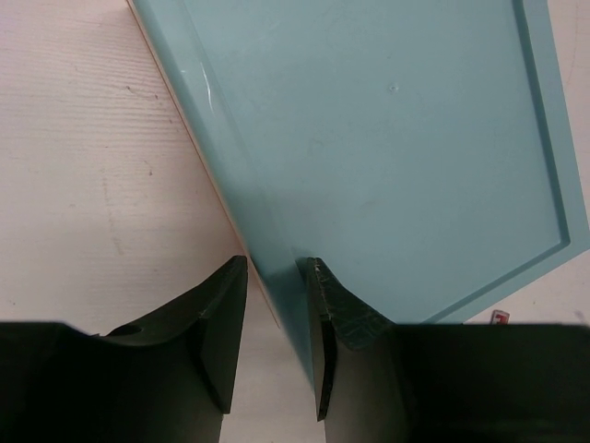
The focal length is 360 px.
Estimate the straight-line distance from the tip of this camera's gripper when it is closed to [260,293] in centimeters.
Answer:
15.8

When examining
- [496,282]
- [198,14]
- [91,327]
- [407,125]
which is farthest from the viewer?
[91,327]

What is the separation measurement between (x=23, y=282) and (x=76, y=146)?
0.104 meters

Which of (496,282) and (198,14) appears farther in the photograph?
(496,282)

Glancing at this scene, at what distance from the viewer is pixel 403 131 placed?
0.488 ft

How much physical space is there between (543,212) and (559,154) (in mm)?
28

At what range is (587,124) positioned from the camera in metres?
0.359

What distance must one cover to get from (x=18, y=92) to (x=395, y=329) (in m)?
0.291

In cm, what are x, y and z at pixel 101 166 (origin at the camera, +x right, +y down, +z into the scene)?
(-13.2, -4.1, 25.5)

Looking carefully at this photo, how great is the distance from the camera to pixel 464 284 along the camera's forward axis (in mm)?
169

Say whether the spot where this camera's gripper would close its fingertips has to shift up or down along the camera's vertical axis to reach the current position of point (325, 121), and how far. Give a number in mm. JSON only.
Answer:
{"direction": "up", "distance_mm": 57}

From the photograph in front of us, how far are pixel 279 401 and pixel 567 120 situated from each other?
0.293 meters

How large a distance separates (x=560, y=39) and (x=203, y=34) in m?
0.367

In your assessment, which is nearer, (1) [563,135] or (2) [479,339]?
(2) [479,339]

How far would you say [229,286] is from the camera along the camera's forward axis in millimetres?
108

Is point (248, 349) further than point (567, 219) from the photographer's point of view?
Yes

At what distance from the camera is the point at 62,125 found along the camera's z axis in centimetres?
24.5

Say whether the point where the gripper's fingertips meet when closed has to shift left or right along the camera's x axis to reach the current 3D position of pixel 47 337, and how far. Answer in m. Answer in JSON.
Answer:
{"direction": "left", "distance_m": 0.018}

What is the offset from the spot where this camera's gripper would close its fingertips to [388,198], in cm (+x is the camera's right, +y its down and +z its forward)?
(4.8, -2.8, 0.3)

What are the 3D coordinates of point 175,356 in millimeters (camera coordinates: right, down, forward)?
(-19, 22, 61)

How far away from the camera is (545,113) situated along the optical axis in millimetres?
162

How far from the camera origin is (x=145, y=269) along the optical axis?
0.275m

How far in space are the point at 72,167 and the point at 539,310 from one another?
462mm

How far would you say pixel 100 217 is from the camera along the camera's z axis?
26.0 centimetres

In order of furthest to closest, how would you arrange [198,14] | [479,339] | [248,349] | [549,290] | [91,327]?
[549,290], [248,349], [91,327], [198,14], [479,339]

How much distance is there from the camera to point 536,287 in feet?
1.242

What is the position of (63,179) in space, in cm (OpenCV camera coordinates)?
(-15.7, -3.2, 25.0)
